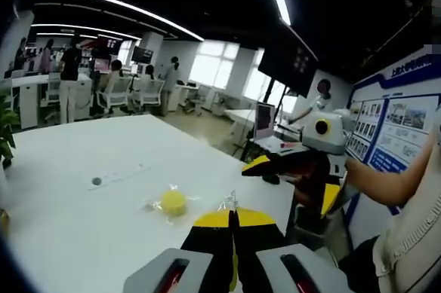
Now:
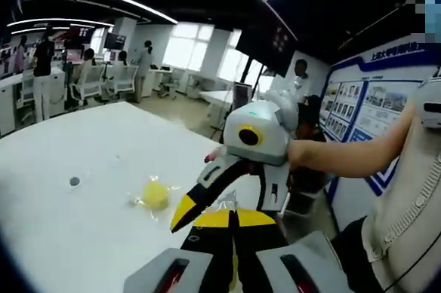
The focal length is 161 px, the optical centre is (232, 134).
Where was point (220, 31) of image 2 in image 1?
[245, 50]
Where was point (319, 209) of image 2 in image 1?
[335, 231]
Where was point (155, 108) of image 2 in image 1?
[180, 123]
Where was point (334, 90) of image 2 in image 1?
[356, 110]
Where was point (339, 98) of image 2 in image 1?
[361, 117]
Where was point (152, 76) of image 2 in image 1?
[178, 91]
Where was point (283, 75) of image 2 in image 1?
[305, 96]
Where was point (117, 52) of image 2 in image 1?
[144, 65]
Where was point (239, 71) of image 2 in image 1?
[263, 90]
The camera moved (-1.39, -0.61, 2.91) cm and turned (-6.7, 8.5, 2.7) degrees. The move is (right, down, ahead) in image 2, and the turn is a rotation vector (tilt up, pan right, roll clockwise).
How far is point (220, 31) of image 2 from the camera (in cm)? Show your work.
In image 1: (245, 50)
Lens distortion: too large to triangulate
Depth by eye ~ 449.8 cm
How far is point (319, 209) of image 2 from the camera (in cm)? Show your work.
In image 1: (335, 231)
Lens distortion: too large to triangulate
Depth by eye ~ 173.4 cm
